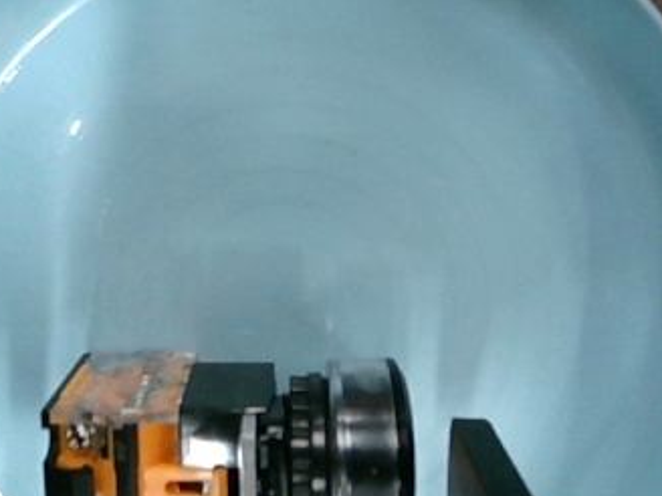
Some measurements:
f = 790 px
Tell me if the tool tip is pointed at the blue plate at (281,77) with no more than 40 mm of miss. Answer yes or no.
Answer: no
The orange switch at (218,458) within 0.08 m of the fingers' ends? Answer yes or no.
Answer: yes
